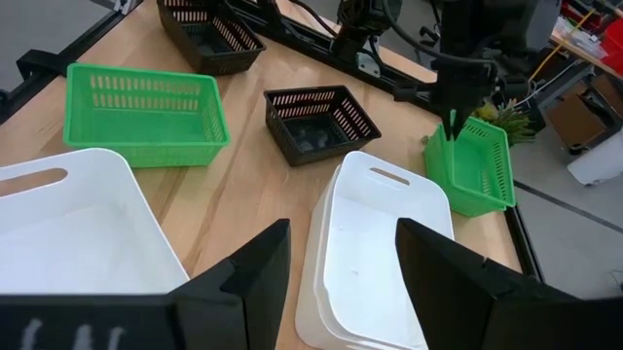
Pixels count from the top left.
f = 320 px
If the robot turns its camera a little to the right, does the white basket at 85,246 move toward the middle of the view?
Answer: no
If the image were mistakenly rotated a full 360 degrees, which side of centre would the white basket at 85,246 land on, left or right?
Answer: left
